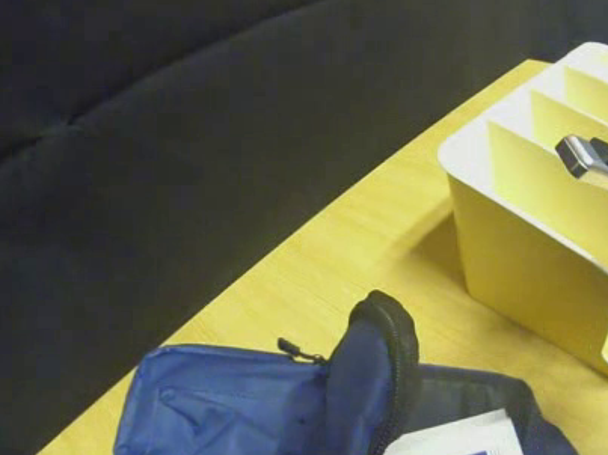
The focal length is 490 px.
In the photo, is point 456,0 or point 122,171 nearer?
point 122,171

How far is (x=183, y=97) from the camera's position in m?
0.480

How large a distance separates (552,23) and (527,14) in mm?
135

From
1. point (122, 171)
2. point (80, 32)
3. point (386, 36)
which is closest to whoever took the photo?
point (80, 32)

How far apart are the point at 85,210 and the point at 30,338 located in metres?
0.179

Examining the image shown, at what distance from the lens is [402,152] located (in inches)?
30.49

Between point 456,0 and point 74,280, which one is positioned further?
point 456,0

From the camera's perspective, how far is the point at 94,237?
1.589ft

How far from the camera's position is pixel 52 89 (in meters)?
0.368

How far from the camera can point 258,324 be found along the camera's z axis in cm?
59.7

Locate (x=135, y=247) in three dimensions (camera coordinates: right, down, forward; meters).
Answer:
(-0.194, 0.022, 0.530)

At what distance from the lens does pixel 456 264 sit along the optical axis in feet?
1.877

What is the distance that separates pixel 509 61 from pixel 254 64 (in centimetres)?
59.0

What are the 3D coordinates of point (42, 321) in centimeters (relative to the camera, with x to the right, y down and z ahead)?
(-29.5, 10.9, 47.6)

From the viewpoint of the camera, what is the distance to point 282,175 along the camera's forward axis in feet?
2.118

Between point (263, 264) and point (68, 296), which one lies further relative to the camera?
point (263, 264)

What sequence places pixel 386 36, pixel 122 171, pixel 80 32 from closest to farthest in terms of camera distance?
pixel 80 32 → pixel 122 171 → pixel 386 36

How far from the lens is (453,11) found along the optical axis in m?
0.670

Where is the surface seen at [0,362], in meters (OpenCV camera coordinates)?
(-0.346, 0.157, 0.448)

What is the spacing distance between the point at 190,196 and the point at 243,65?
7.16 inches

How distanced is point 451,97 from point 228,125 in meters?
0.448

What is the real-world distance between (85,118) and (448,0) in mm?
558

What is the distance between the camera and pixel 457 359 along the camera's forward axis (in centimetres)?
47.1
